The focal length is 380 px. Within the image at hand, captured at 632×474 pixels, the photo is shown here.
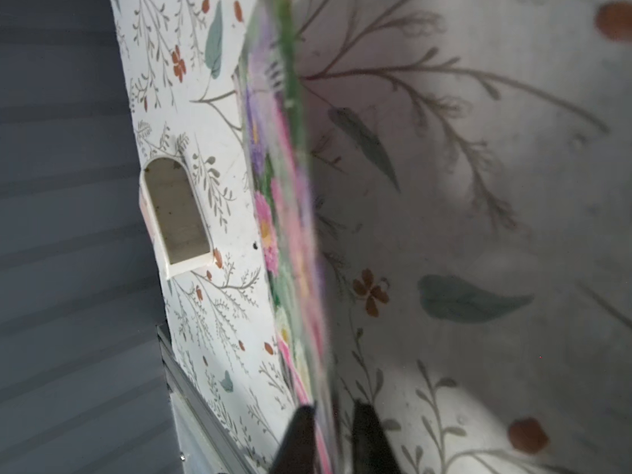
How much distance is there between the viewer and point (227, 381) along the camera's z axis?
10.34 inches

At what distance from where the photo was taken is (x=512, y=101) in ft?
0.237

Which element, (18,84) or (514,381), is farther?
(18,84)

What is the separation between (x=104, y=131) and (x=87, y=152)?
0.073ft

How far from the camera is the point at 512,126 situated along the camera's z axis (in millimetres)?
73

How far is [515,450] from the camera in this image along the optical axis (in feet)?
0.303

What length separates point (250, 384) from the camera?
23.1 cm

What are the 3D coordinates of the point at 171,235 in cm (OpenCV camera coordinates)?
(-8.1, -0.2, 22.2)

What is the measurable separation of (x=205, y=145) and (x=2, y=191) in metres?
0.231

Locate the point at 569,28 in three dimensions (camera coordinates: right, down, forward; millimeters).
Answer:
(44, -34, 61)

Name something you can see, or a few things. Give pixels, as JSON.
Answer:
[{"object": "purple-flower seed packet", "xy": [282, 201]}]

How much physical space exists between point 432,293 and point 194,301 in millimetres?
218

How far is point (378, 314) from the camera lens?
12.1 cm

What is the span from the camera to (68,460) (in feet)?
1.378

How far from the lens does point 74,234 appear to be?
1.196 feet

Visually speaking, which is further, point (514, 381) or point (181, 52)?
point (181, 52)

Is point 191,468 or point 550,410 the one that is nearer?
point 550,410

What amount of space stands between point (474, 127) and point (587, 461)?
69mm
